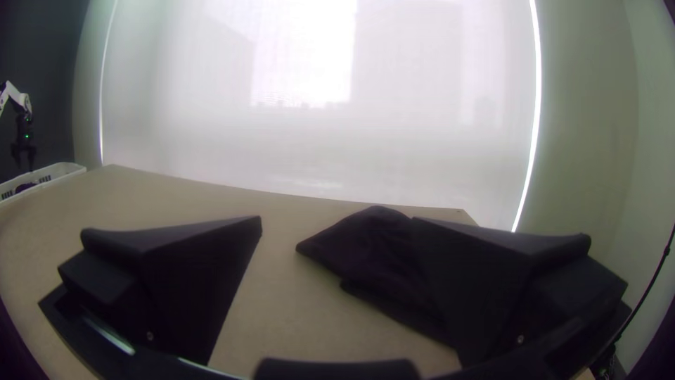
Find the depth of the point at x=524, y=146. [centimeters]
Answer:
60.4 cm.
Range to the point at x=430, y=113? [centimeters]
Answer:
61.9 cm.
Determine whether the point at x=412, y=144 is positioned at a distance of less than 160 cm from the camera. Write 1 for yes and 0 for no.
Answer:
1
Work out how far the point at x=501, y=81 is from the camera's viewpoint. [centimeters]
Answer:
57.4 cm.
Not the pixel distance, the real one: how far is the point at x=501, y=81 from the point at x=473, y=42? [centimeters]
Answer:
14.5 cm.
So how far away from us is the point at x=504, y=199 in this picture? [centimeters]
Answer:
64.8 cm.
